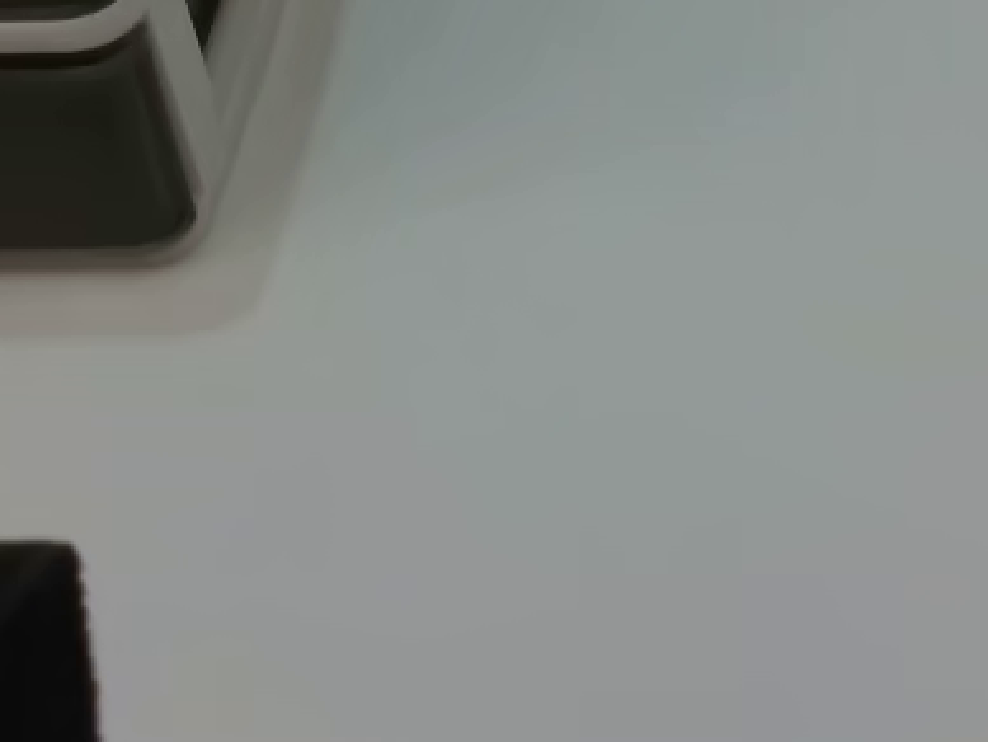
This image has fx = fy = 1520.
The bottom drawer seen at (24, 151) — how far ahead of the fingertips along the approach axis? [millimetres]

360 mm

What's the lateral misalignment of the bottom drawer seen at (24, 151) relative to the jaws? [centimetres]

left: 17.7 cm

